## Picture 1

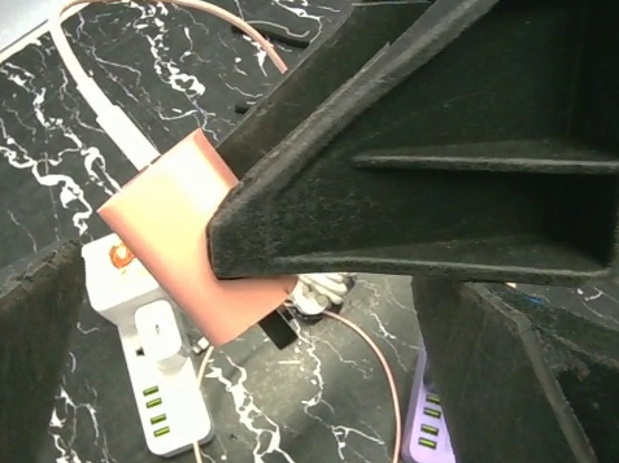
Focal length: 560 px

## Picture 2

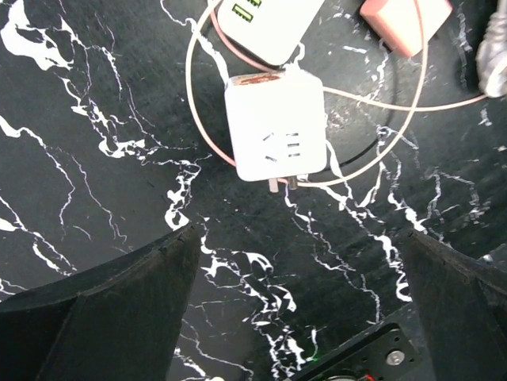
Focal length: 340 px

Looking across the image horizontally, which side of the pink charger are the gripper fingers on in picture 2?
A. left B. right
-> A.
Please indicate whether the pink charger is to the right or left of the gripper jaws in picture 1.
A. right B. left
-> B.
